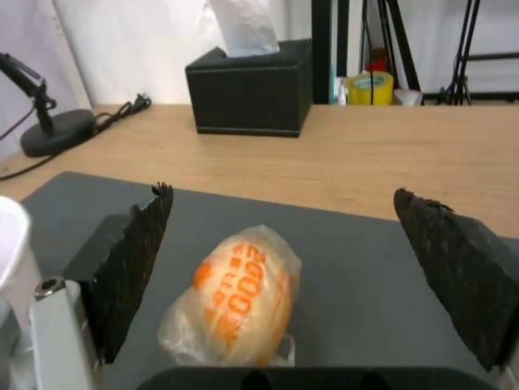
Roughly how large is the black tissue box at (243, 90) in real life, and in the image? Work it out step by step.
True size ~ 22.0 cm
Opposite edges: (190, 94), (312, 87)
Size in pixels = sqrt((312 - 190)**2 + (94 - 87)**2) = 122 px
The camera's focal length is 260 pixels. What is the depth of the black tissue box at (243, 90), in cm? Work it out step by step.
Distance = focal length * true size / size in pixels = 260 * 22.0 / 122 = 46.9 cm
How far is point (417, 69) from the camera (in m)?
2.32
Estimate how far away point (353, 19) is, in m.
1.44
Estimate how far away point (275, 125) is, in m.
0.44
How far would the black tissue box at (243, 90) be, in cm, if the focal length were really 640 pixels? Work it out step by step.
Distance = focal length * true size / size in pixels = 640 * 22.0 / 122 = 115.4 cm
